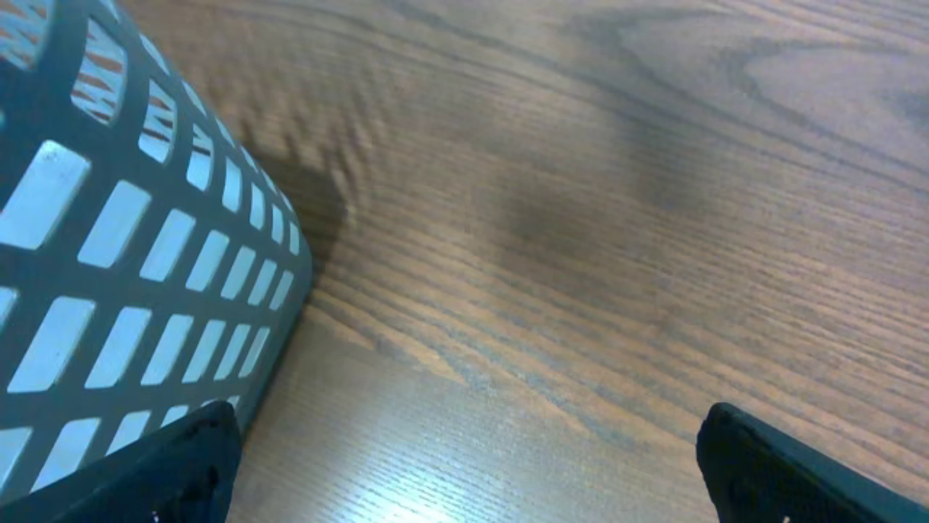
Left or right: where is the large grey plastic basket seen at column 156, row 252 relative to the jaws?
Left
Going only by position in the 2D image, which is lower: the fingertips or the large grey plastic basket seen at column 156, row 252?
The fingertips
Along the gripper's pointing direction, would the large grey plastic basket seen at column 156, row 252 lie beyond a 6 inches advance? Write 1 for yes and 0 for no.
0
